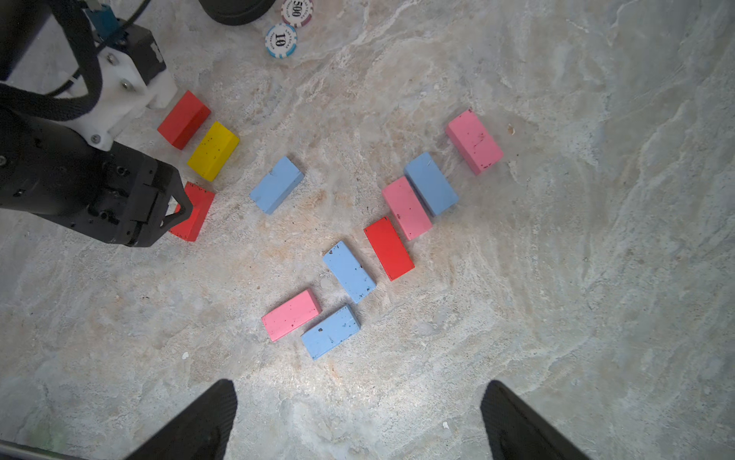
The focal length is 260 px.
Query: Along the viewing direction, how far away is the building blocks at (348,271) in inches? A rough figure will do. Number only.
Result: 11
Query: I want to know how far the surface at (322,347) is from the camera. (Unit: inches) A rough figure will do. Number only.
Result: 11
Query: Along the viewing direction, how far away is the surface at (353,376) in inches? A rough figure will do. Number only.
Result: 11
